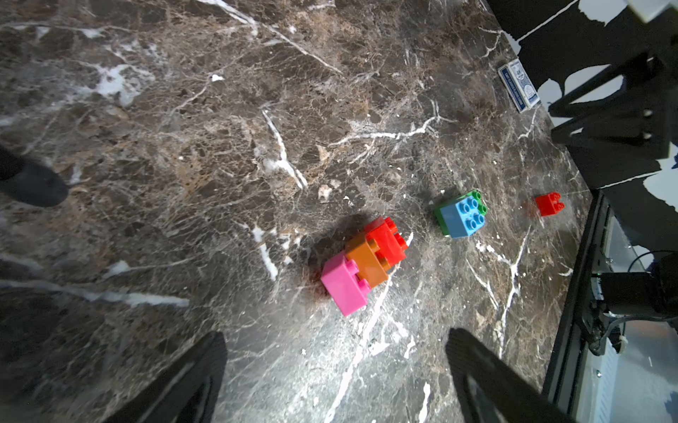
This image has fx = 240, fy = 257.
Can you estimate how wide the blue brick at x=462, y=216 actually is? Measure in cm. 3.9 cm
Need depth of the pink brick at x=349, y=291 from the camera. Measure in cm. 16.4 cm
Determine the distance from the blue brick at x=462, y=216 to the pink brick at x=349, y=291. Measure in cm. 14.5 cm
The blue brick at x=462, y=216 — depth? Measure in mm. 236 mm
